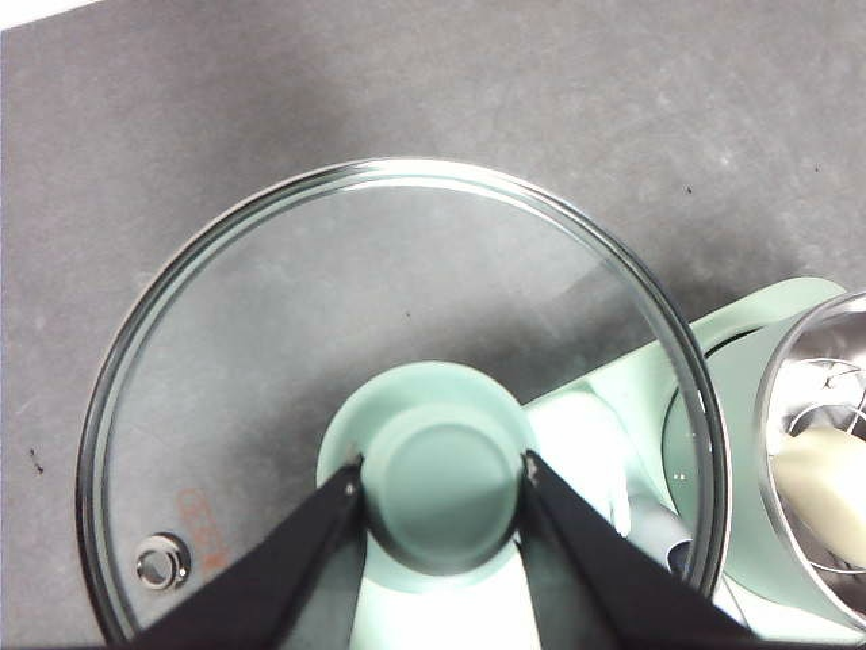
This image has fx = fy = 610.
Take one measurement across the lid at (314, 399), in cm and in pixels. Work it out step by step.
Physical span ≈ 15.2 cm
Endpoints: (92, 397), (714, 404)
Apparent span = √((714 − 92)² + (404 − 397)²) = 622 px
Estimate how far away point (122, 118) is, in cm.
41.0
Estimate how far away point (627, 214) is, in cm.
43.5
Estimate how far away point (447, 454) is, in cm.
10.8
